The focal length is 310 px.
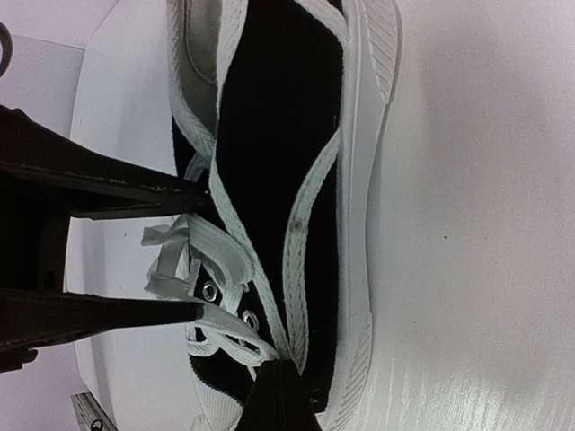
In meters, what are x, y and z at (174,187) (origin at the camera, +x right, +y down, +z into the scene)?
(-0.031, -0.008, 0.087)

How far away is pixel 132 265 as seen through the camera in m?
0.274

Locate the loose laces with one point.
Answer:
[193, 247]

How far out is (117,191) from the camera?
8.3 cm

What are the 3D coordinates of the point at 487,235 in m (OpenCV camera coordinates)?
(0.075, 0.007, 0.096)

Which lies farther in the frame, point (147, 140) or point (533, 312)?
point (147, 140)

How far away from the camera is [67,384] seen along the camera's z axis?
19.00 inches

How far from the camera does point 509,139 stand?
0.293ft

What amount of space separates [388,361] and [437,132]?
0.097 metres

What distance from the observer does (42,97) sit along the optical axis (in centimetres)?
45.5

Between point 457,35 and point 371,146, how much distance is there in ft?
0.206

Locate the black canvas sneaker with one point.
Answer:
[278, 135]

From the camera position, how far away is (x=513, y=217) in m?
0.089

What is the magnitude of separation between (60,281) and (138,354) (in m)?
0.205

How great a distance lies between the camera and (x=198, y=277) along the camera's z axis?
0.380ft

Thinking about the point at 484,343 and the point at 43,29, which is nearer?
the point at 484,343

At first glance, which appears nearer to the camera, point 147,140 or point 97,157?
point 97,157

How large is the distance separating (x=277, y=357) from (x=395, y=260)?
6.1cm

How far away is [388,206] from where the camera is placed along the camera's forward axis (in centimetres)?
12.1
